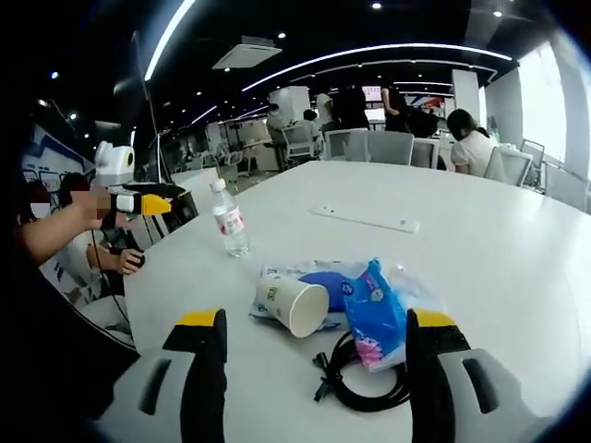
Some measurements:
which is deeper the flat white strip seen at column 365, row 219 or the blue tissue pack seen at column 374, row 314 flat white strip
Need the closer of the bottle seen at column 231, row 219 and the cup seen at column 295, row 305 to the camera. cup
The point at column 360, row 233 — depth, in centimeters? Roughly is fine. Digits only. 44
From where the camera stands, is the point at column 217, row 301 or the point at column 292, row 129 closer? point at column 217, row 301
The point at column 298, row 221 is how far from the camera, in centimeters? Roughly is fine. Digits only. 55
The point at column 151, row 292 is how far from the blue tissue pack seen at column 374, row 314, in centimeters? Roughly is fine. Digits only. 49
quick q: the point at column 151, row 292 under 78 centimetres from the cam? Answer yes or no. yes
